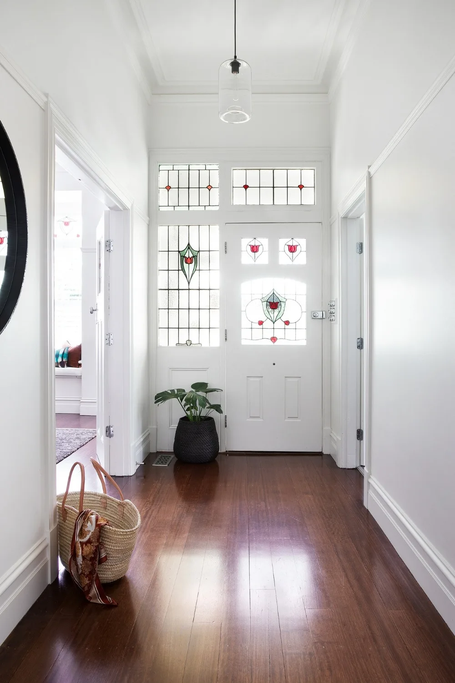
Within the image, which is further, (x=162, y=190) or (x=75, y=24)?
(x=162, y=190)

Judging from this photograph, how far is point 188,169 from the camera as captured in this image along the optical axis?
169 inches

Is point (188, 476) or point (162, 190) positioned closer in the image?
point (188, 476)

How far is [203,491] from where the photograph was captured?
3.24m

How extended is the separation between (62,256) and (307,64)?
195 inches

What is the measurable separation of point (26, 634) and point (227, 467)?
2.24m

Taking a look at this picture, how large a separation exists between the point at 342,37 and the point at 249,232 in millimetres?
1612

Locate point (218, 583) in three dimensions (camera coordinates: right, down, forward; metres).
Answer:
(-0.04, 1.08, 2.08)

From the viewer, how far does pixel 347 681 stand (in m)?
1.49

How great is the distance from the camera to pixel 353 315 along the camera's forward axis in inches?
145

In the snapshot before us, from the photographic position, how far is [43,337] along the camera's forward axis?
2.05m

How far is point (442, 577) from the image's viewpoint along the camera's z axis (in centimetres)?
183

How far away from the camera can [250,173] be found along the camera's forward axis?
426 centimetres

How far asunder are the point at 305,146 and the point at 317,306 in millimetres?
1442

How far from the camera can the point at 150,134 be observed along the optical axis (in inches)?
167

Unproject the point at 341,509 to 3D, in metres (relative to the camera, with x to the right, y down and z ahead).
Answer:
(0.71, 1.04, 2.90)

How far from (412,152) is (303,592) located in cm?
204

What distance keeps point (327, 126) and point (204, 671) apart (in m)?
4.13

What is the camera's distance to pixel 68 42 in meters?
2.29

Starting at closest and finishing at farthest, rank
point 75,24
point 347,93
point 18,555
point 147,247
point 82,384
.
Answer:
point 18,555 < point 75,24 < point 347,93 < point 147,247 < point 82,384

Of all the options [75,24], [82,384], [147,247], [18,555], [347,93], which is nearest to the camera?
[18,555]

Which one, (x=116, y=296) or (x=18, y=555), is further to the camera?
(x=116, y=296)

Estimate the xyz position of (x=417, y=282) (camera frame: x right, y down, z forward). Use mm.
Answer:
(870, -271, 2131)
